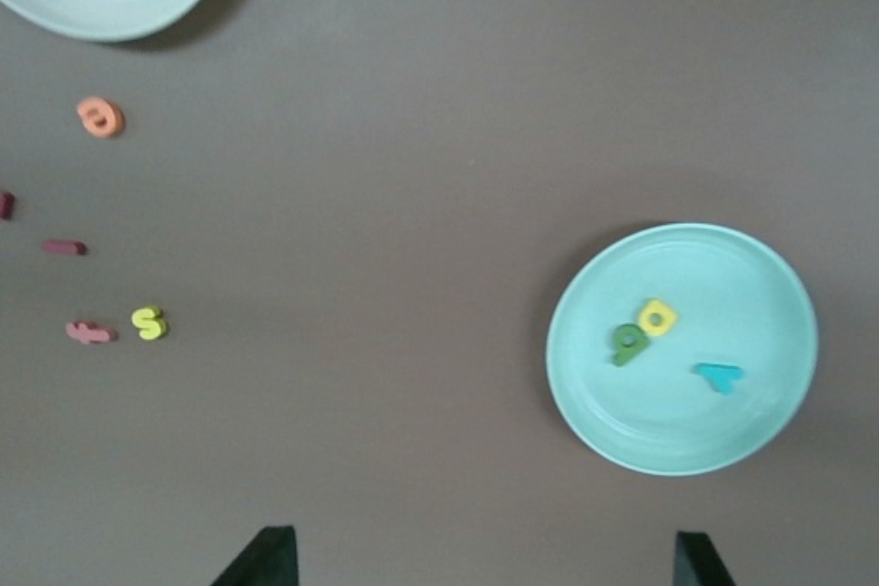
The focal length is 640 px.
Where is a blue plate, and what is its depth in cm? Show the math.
Pixel: (715, 384)
Opposite edges: (547, 349), (816, 349)
Apparent size = 816 - 547 = 269 px
Actual size: about 19.9 cm
Distance = focal length * actual size / apparent size = 640 * 19.9 / 269 = 47.3 cm
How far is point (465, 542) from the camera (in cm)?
55.5
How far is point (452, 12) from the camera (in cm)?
43.8
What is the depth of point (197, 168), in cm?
47.0
